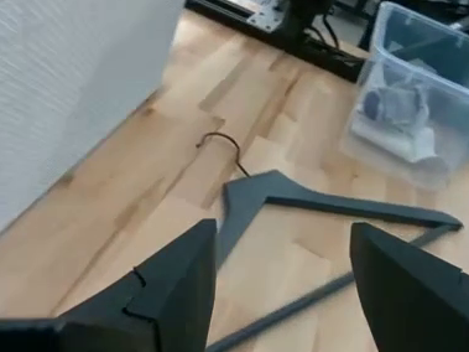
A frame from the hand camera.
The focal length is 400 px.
Operator: In which lateral direction, left or right, does the basket at 12,32 sit relative to the gripper? Format: JSON
Robot: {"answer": "left"}
Operator: how far ahead along the gripper direction is the basket at 12,32
Give it in inches. Format: JSON
Robot: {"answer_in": 5.3}
